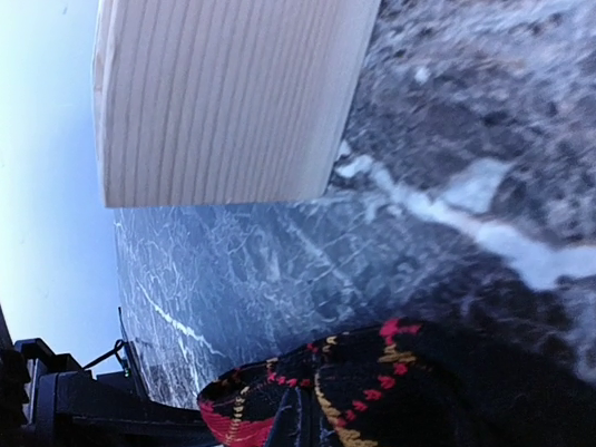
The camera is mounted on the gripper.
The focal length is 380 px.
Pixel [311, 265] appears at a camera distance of 104 mm.
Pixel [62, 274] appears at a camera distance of 637 mm.
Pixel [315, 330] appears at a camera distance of 104 mm.
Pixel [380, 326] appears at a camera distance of 80 mm.
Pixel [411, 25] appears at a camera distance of 67 mm.
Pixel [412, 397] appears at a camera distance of 66 mm.
